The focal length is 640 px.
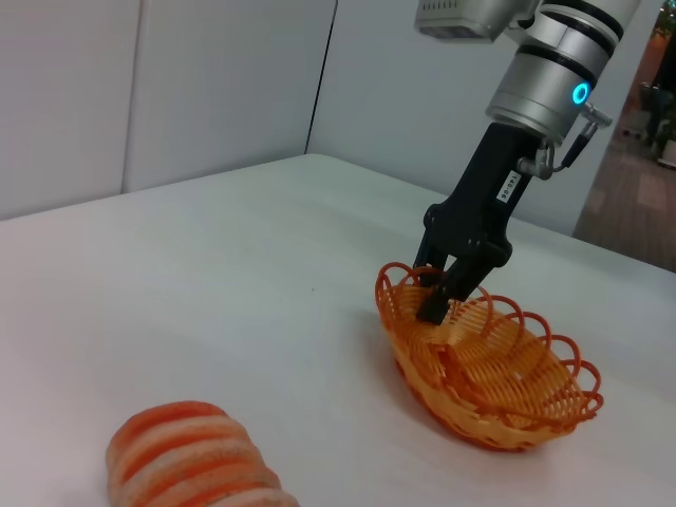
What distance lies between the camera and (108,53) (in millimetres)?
504

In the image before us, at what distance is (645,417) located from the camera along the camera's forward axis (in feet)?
1.416

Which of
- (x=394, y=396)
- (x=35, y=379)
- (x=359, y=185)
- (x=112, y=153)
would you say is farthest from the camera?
(x=359, y=185)

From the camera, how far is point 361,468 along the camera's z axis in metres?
0.320

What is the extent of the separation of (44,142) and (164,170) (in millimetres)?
152

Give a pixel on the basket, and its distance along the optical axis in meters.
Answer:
[470,410], 0.344 meters

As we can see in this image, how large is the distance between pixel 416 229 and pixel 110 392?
424mm

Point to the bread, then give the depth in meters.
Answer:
[191, 459], 0.241 meters

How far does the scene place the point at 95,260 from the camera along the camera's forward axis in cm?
45.6

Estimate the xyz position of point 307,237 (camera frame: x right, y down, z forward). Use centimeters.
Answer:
(-2.1, -1.8, 59.3)

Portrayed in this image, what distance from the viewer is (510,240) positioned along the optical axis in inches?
28.96

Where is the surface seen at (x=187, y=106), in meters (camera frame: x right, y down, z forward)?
(-0.137, -0.144, 0.618)

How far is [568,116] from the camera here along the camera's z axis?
37.3 centimetres

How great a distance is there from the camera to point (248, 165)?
771mm

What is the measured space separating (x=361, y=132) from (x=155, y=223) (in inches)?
15.74

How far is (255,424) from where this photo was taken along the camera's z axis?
332 millimetres

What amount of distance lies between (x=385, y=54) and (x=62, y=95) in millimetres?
454

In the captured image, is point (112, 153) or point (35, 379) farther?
point (112, 153)

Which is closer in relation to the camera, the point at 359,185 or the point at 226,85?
the point at 226,85
